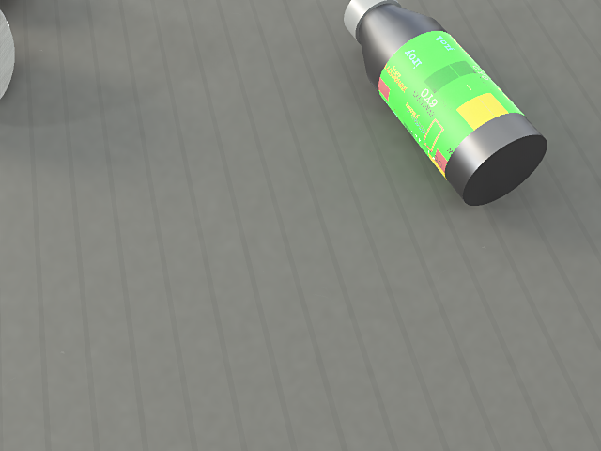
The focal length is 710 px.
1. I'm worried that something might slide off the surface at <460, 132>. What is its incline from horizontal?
41°
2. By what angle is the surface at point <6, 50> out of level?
90°
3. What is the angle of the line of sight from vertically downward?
33°
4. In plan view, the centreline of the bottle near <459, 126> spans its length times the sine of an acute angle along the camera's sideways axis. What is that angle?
22°
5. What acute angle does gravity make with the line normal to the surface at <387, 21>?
29°
